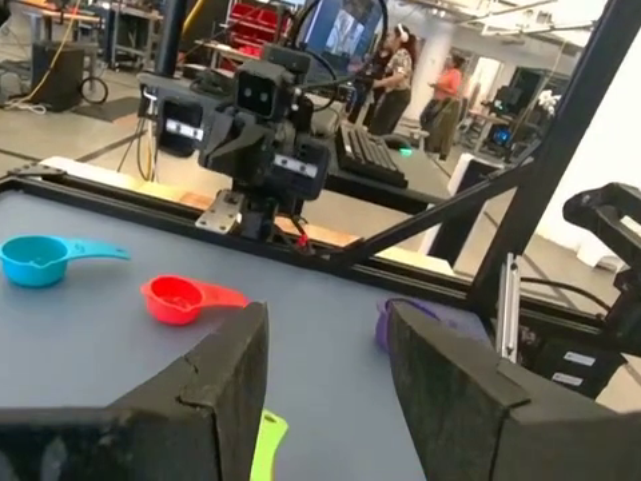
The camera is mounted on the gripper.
Quick one: depth of the surface at (622, 143) in cm? -> 347.0 cm
Is the surface at (110, 123) more in the foreground than the surface at (298, 182)? -> no
Please compute the straight-line distance between the surface at (506, 183) and the surface at (163, 263). Give it in cm. -> 46.3 cm
Between the surface at (168, 107) and the surface at (418, 440), what's closest to the camera? -> the surface at (418, 440)
If I'm looking through this camera, how far away is the surface at (506, 183) in cm? -> 59.4 cm
Looking at this photo, what's the depth of the surface at (163, 263) in cm? -> 53.7 cm
